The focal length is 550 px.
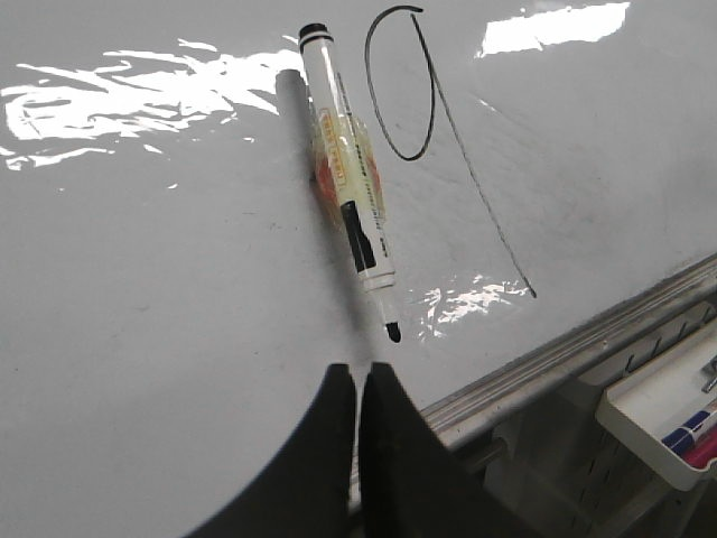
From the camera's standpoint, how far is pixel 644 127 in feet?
1.153

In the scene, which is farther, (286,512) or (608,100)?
(608,100)

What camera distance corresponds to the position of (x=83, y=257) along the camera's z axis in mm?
191

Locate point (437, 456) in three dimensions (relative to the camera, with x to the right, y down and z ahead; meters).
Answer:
(0.011, 0.030, 0.079)

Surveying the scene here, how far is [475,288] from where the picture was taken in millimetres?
255

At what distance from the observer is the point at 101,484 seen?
177 millimetres

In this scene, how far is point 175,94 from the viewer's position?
218 millimetres

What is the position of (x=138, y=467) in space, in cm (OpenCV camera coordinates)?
(-7.2, 7.2, 18.2)

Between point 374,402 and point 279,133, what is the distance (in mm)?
160

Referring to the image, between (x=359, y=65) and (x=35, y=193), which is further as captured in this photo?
(x=359, y=65)

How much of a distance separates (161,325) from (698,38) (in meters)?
0.416

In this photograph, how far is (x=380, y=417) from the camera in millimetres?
89

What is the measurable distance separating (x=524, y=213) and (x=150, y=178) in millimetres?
178

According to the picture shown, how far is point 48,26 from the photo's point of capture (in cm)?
20.5

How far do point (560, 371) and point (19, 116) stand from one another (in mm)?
248

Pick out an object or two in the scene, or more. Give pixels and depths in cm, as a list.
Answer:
- white tray (643,409): 45.3 cm

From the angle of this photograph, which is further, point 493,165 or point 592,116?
point 592,116

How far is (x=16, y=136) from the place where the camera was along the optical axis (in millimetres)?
191
